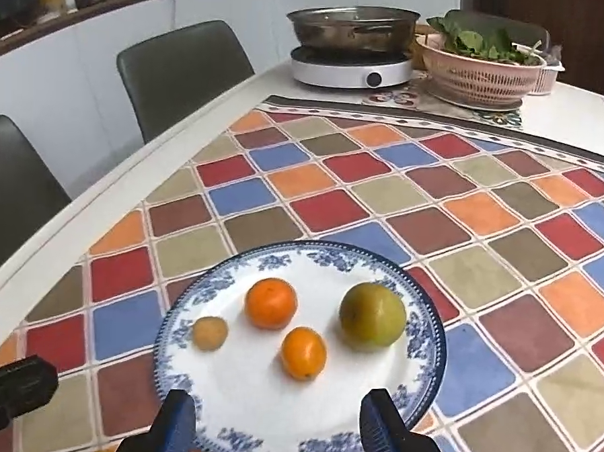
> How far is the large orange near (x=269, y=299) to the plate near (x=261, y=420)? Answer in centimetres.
Roughly 8.9 centimetres in a straight line.
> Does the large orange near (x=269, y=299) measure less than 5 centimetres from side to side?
Yes
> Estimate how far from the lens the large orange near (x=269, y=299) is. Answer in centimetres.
It's about 30.7 centimetres away.
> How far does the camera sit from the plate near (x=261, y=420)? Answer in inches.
The plate near (x=261, y=420) sits about 10.5 inches away.
